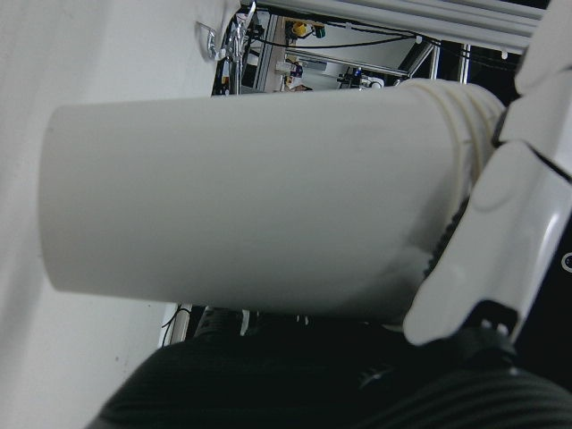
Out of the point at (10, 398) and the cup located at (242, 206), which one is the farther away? the point at (10, 398)
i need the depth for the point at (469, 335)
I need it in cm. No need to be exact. 7 cm
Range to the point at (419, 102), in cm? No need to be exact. 10 cm
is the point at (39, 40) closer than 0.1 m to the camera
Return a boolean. false
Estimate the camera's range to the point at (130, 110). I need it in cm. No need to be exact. 12 cm
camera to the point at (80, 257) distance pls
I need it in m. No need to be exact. 0.12 m
